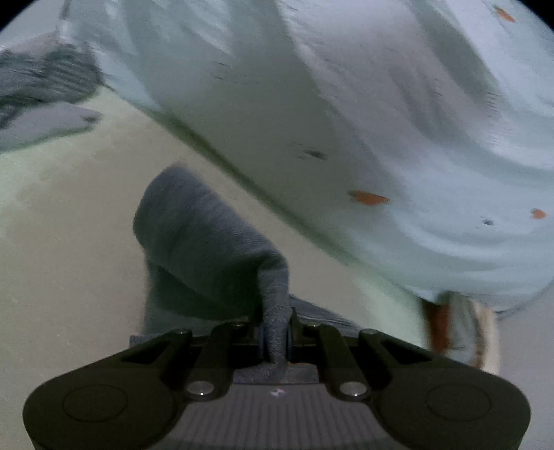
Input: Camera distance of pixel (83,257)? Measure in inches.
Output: 8.6
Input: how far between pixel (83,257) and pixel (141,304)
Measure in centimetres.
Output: 8.8
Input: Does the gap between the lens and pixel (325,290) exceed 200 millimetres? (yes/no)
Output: yes
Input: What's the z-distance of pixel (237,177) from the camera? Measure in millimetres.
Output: 486
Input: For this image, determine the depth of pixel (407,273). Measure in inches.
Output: 23.0
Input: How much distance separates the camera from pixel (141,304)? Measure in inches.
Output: 9.4
